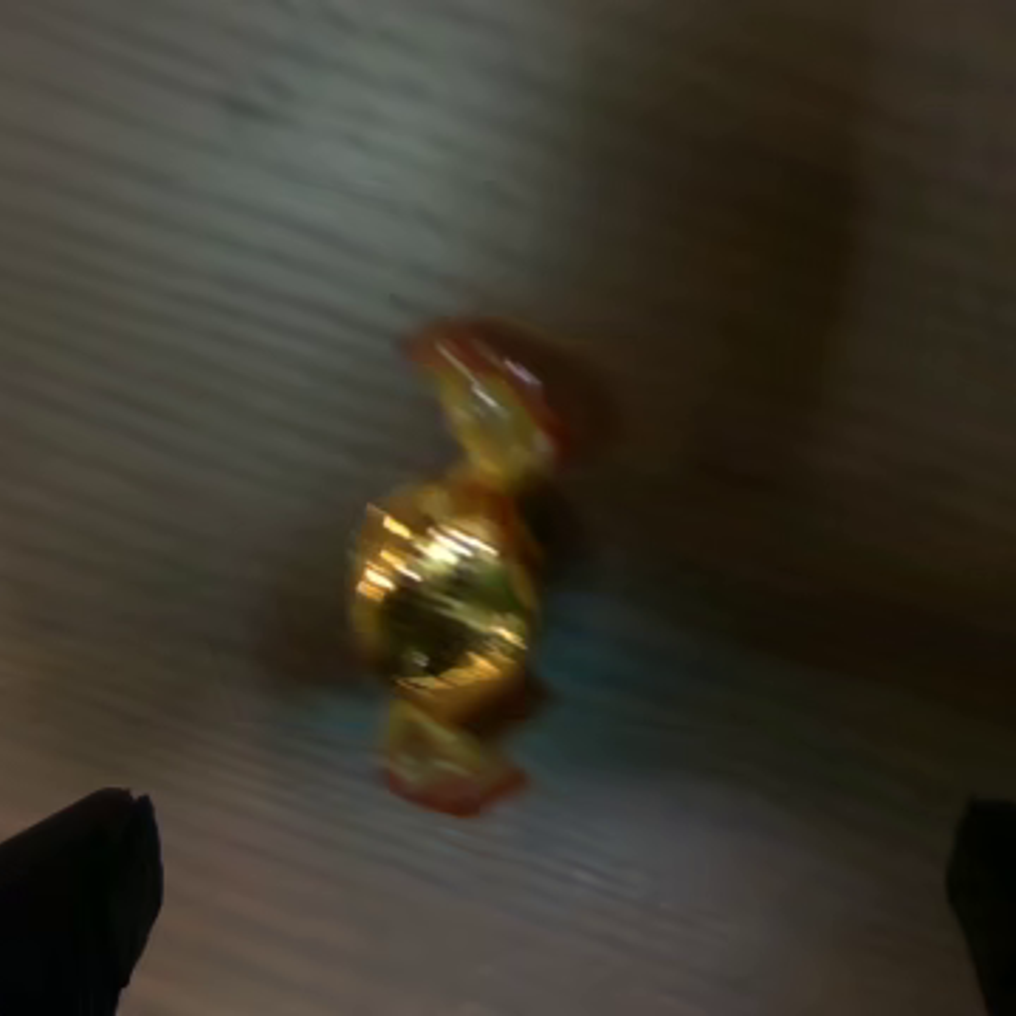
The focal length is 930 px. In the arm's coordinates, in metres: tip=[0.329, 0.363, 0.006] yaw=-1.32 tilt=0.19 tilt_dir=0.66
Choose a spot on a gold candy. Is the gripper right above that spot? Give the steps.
Gold candy: at (444, 577)
Spot straight below the gripper: (579, 725)
Gap right in the picture ≈ -0.014 m
Gap up in the picture ≈ 0.022 m
Picture right, in the arm's axes = (cos(yaw), sin(yaw)) = (cos(-1.32), sin(-1.32)) = (0.248, -0.969)
Picture up, in the arm's axes = (-sin(yaw), cos(yaw)) = (0.969, 0.248)
Move = gap right * picture right + gap up * picture up = -0.014 * (0.248, -0.969) + 0.022 * (0.969, 0.248) = (0.018, 0.019) m
Target = tip + move = (0.329, 0.363) + (0.018, 0.019) = (0.347, 0.382) m
Distance to move = sqrt(0.018^2 + 0.019^2) = 0.026 m
Lined up (within 0.02 m)? 0.026 >= 0.02, so no
